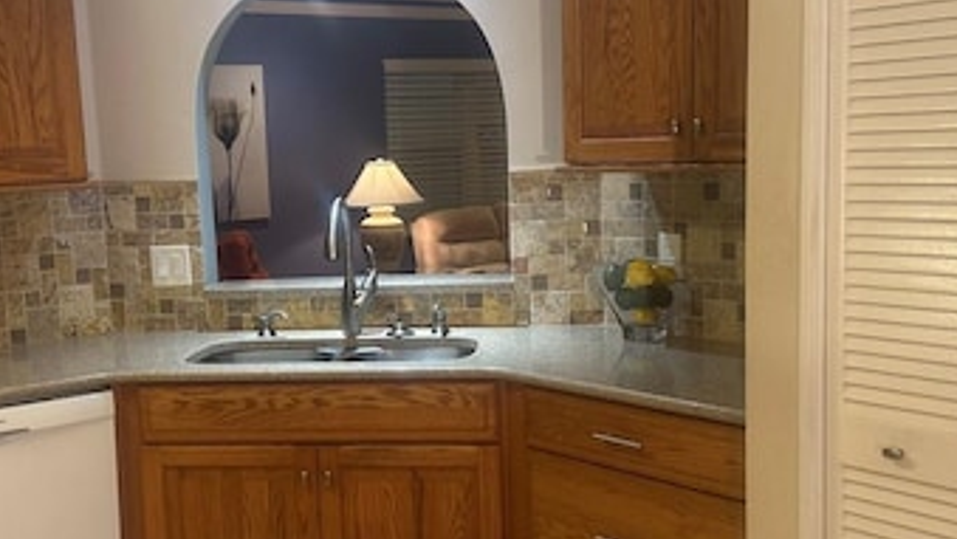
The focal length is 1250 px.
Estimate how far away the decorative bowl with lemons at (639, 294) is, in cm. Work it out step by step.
Opposite edges: (639, 256), (639, 340)
Actual size: about 20.8 cm
Size in pixels = 340 - 256 = 84 px
Depth = focal length * actual size / size in pixels = 1250 * 20.8 / 84 = 309.5 cm
